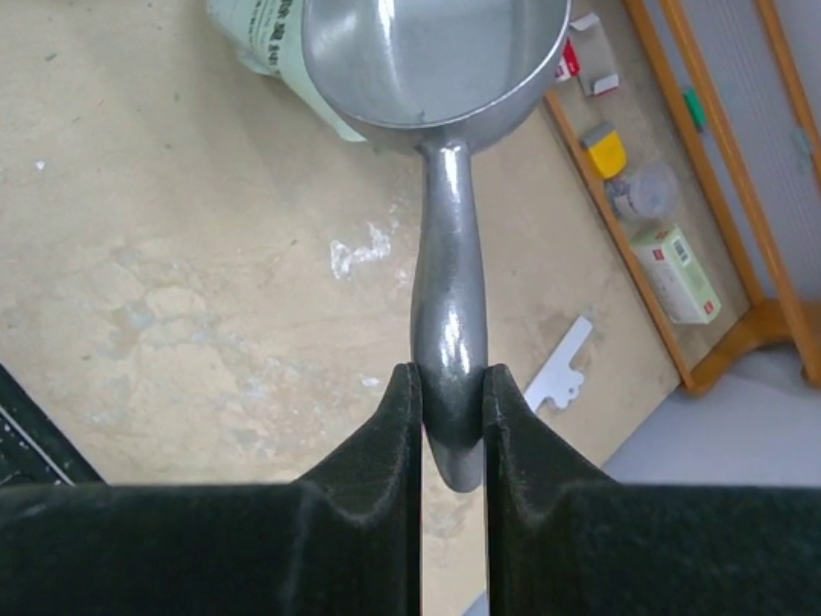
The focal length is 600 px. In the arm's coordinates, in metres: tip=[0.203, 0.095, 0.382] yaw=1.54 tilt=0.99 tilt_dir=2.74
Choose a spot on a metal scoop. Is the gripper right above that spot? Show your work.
Metal scoop: at (432, 35)
Going straight down, the gripper lands at: (457, 374)
Error right in the image ≈ 0.018 m, after correcting for the viewing angle (in raw pixels, the point is left of the landing spot)
Error up in the image ≈ 0.109 m
Image right, in the arm's axes = (cos(yaw), sin(yaw)) = (cos(1.54), sin(1.54)) = (0.031, 1.000)
Image up, in the arm's axes = (-sin(yaw), cos(yaw)) = (-1.000, 0.031)
Move = error right * image right + error up * image up = 0.018 * (0.031, 1.000) + 0.109 * (-1.000, 0.031) = (-0.108, 0.021) m
Target = tip + move = (0.203, 0.095) + (-0.108, 0.021) = (0.095, 0.116) m
Length of the move = sqrt((-0.108)^2 + 0.021^2) = 0.110 m
Lined up (within 0.02 m)? 0.110 >= 0.02, so no
